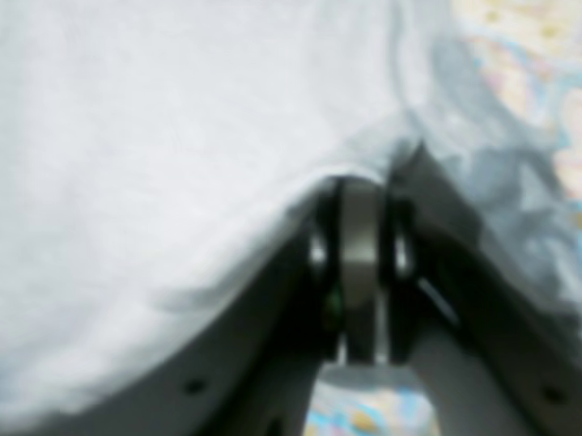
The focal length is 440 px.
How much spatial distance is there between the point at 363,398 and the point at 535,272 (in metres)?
0.111

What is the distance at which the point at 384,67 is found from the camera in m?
0.262

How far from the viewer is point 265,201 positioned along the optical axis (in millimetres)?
262

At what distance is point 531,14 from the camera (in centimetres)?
24.8

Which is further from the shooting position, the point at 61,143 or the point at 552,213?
the point at 61,143

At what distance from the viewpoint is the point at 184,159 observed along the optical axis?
28.1cm

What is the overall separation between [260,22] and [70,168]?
147 millimetres

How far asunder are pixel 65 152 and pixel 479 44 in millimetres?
260

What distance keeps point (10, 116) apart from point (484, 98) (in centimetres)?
29.6

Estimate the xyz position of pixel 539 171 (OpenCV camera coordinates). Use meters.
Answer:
(0.136, -0.026, 0.225)

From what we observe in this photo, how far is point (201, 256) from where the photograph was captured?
0.265 m

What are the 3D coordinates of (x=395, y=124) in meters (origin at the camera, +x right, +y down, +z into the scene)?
(0.061, -0.055, 0.253)

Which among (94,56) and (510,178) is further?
(94,56)

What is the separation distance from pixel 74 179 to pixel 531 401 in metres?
0.297

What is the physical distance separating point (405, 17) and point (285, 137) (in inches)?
4.12

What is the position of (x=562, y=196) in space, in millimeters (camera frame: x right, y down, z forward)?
(147, -12, 218)

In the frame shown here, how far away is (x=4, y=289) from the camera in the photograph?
0.293 meters

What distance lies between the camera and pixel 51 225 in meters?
0.294

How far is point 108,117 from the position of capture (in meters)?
0.301

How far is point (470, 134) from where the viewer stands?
9.45 inches
